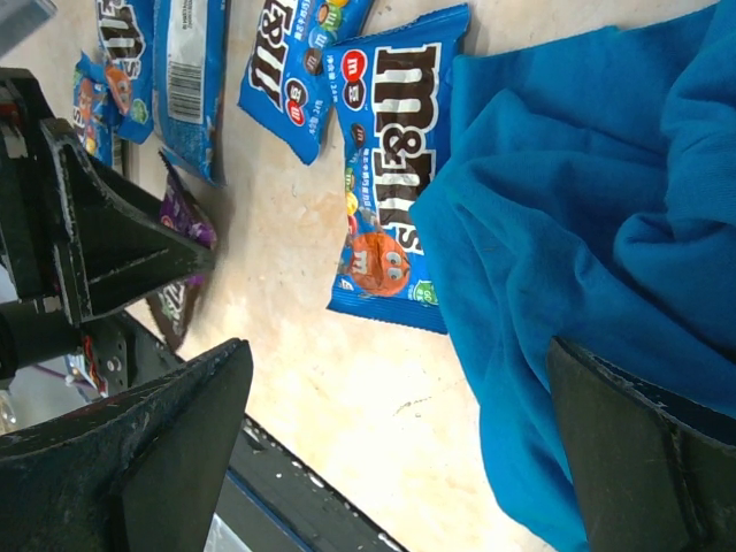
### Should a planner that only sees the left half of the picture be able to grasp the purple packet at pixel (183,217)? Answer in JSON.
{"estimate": "yes"}

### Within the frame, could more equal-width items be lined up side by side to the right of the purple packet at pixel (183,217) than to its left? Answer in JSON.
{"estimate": "yes"}

